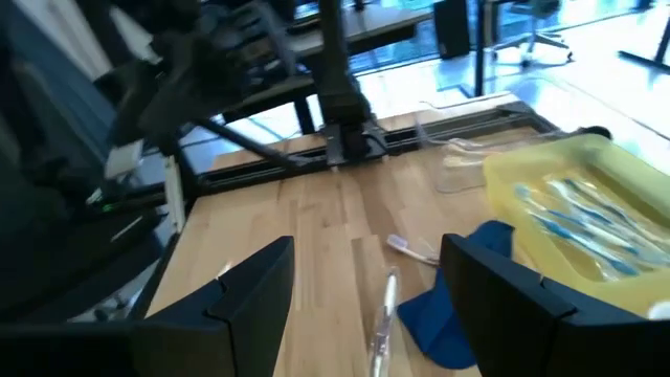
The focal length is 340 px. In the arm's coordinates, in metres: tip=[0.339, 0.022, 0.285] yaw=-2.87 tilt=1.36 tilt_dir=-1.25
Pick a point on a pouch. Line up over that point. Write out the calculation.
Pouch: pixel (437, 318)
Spot straight below the gripper: below the image
Error right in the image ~ 0.038 m
Error up in the image ~ 0.161 m
Image right, in the arm's axes = (cos(yaw), sin(yaw)) = (cos(-2.87), sin(-2.87)) = (-0.963, -0.268)
Image up, in the arm's axes = (-sin(yaw), cos(yaw)) = (0.268, -0.963)
Move = error right * image right + error up * image up = 0.038 * (-0.963, -0.268) + 0.161 * (0.268, -0.963) = (0.007, -0.165) m
New position = tip + move = (0.339, 0.022) + (0.007, -0.165) = (0.346, -0.143) m
Distance to move = sqrt(0.007**2 + (-0.165)**2) = 0.165 m
Lined up already (within 0.02 m)? 0.165 >= 0.02, so no
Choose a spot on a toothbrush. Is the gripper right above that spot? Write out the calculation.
Toothbrush: pixel (386, 313)
Spot straight below the gripper: below the image
Error right in the image ~ -0.018 m
Error up in the image ~ 0.184 m
Image right, in the arm's axes = (cos(yaw), sin(yaw)) = (cos(-2.87), sin(-2.87)) = (-0.963, -0.268)
Image up, in the arm's axes = (-sin(yaw), cos(yaw)) = (0.268, -0.963)
Move = error right * image right + error up * image up = -0.018 * (-0.963, -0.268) + 0.184 * (0.268, -0.963) = (0.067, -0.172) m
New position = tip + move = (0.339, 0.022) + (0.067, -0.172) = (0.406, -0.150) m
Distance to move = sqrt(0.067**2 + (-0.172)**2) = 0.185 m
Lined up (within 0.02 m)? 0.185 >= 0.02, so no
